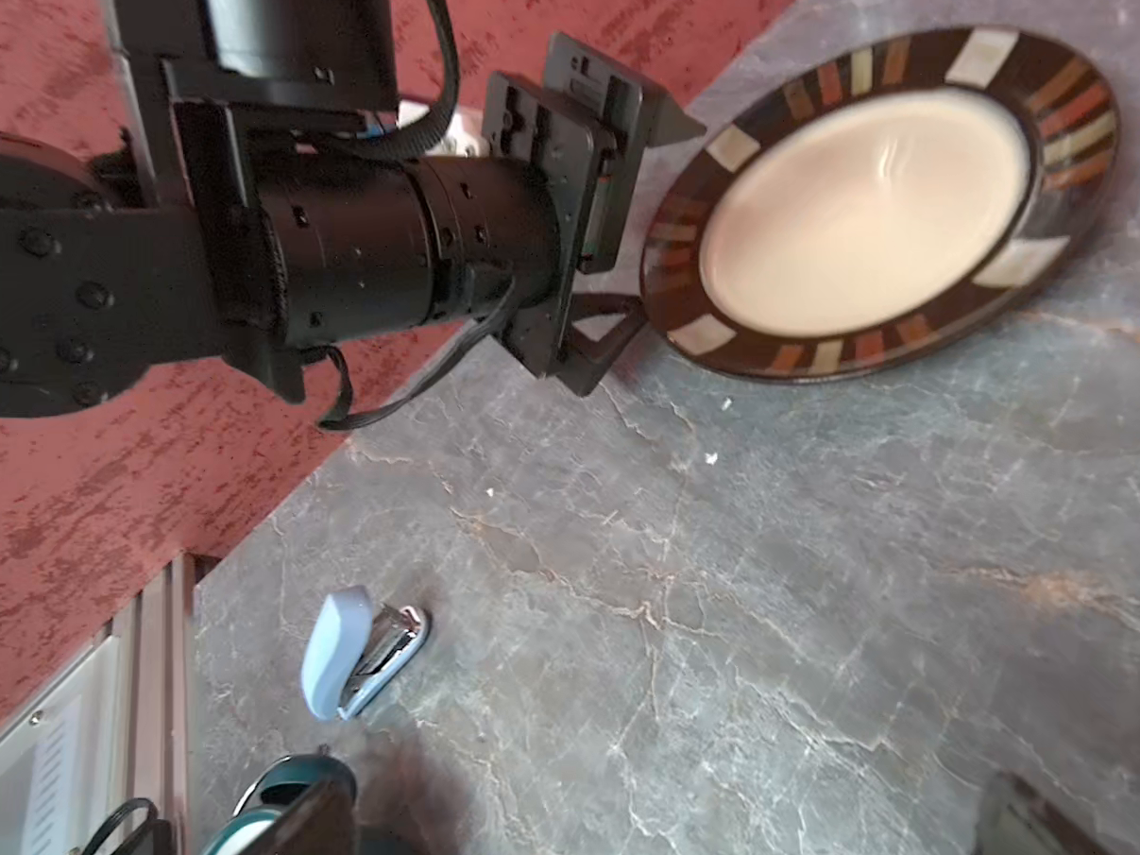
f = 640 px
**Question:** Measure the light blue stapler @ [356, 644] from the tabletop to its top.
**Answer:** 1.8 inches

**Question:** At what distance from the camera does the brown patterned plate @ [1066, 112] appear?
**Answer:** 10.9 inches

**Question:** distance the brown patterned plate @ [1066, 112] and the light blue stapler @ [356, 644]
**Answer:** 15.3 inches

